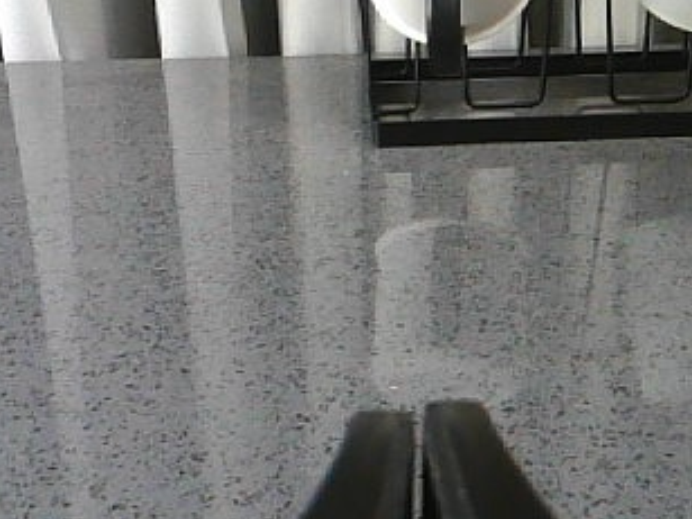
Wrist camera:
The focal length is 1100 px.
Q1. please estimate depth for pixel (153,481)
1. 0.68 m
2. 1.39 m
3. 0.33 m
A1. 3

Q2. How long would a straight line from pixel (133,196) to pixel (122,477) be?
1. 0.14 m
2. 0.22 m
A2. 2

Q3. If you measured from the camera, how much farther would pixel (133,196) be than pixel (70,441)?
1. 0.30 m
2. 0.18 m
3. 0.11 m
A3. 2

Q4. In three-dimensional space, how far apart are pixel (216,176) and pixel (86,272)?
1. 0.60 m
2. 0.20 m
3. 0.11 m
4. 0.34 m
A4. 3

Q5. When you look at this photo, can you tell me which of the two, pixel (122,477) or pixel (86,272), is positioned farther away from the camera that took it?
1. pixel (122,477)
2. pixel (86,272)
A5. 2

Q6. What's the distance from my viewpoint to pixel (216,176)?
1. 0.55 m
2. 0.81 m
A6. 1

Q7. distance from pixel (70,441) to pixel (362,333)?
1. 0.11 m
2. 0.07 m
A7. 1

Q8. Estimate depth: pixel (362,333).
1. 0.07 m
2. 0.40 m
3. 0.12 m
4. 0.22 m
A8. 2

